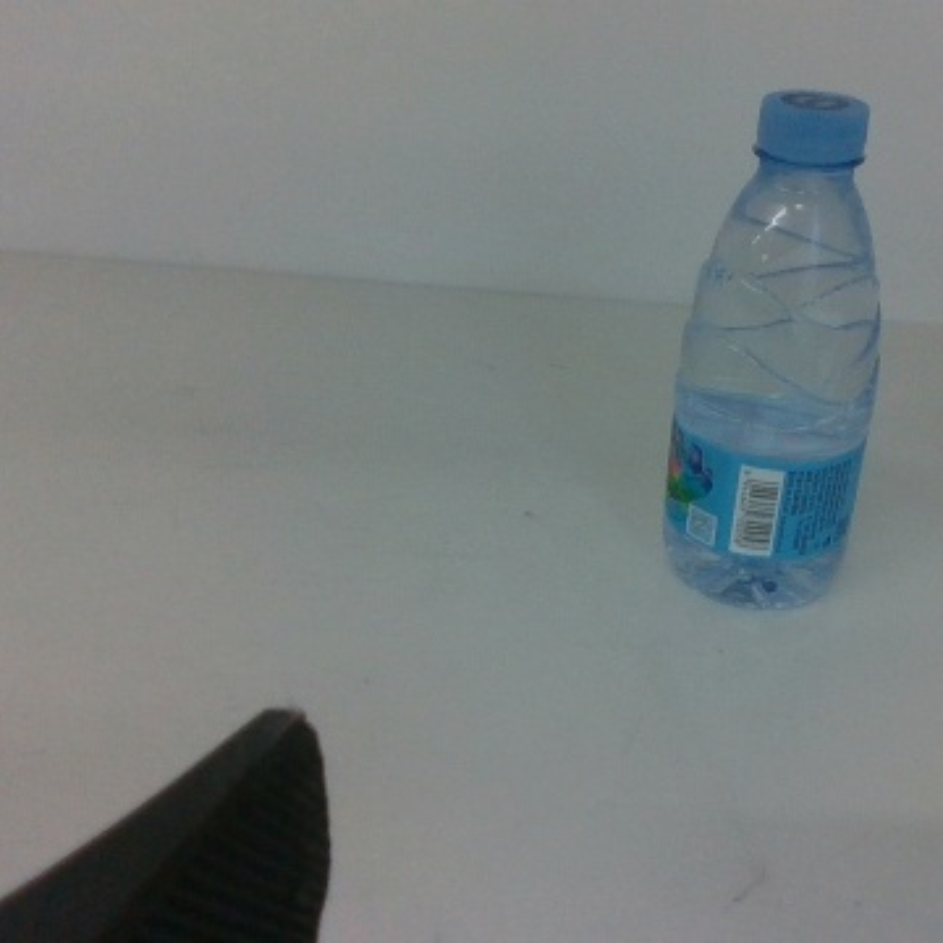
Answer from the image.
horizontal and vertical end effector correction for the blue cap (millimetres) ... 51 right and 46 up
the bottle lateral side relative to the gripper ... right
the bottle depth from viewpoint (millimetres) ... 372
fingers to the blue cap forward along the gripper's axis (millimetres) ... 262
